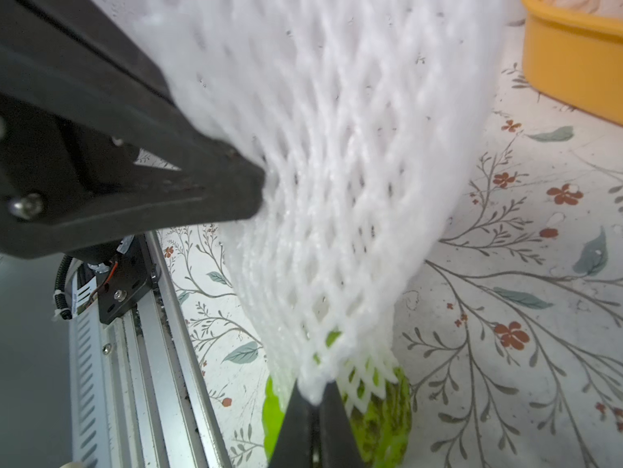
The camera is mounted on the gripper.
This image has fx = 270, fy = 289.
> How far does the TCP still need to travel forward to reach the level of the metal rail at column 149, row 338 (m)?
0.136 m
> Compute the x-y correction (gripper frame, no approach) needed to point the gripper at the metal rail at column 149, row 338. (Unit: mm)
166 mm left and 115 mm down
